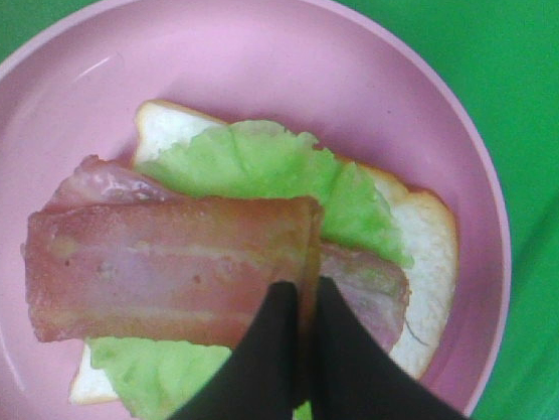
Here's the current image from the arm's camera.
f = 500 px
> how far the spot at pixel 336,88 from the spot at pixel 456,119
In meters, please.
Estimated: 0.047 meters.
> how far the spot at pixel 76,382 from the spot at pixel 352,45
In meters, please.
Estimated: 0.154 meters.
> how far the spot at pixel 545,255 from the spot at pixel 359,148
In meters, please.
Estimated: 0.106 meters.
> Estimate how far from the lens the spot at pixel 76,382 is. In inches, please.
Its depth is about 7.1 inches.
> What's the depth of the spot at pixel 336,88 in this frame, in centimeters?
It's 19.4 centimeters away.
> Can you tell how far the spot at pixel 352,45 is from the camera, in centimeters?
Approximately 18.1 centimeters.
